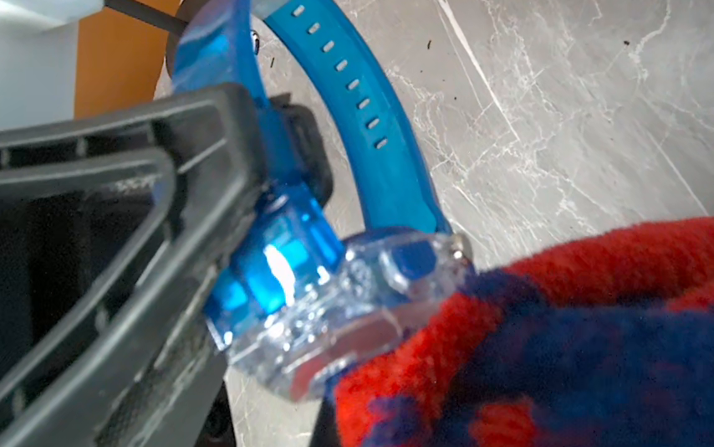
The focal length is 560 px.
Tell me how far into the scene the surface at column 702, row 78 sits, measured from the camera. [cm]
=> about 27.3cm
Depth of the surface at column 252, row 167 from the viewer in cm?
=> about 8.0cm
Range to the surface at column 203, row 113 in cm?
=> about 8.4cm
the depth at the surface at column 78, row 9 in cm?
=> about 15.3cm
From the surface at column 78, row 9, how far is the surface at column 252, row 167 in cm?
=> about 10.6cm
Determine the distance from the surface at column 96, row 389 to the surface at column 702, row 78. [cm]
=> about 29.9cm
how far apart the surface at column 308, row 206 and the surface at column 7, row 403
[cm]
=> about 5.2cm
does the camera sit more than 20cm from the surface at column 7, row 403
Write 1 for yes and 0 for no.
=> 0
